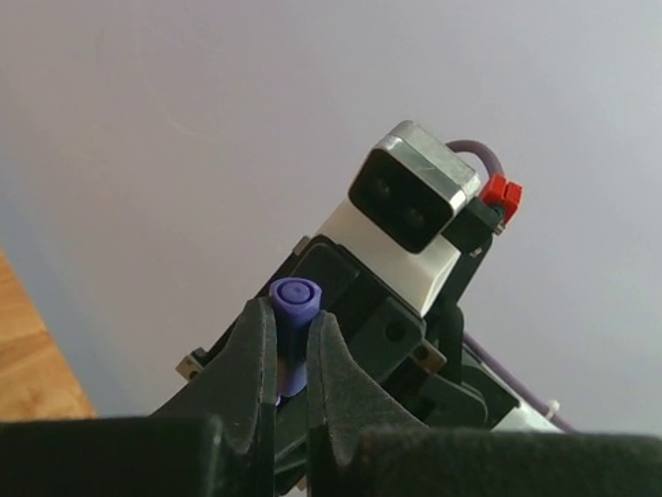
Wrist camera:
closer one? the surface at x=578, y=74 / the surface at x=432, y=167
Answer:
surface at x=432, y=167
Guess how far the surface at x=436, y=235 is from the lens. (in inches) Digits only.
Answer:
9.4
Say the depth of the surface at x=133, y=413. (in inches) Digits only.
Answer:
28.2
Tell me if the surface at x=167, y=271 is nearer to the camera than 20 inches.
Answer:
No.
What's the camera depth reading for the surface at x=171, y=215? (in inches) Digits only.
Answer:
28.1
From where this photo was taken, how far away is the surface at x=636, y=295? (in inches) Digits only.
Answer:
30.3
